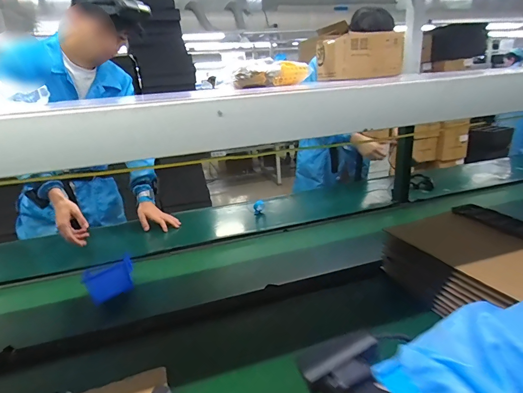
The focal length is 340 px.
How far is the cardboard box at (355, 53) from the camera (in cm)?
90.2
